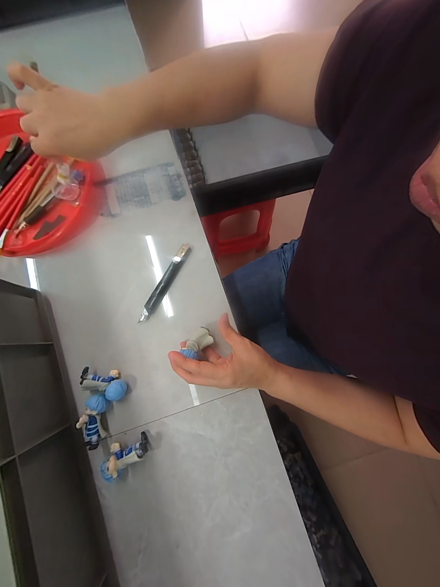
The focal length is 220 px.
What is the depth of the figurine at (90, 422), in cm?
29.9
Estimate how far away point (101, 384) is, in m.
0.298
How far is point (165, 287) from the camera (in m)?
0.343
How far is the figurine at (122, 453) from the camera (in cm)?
29.3
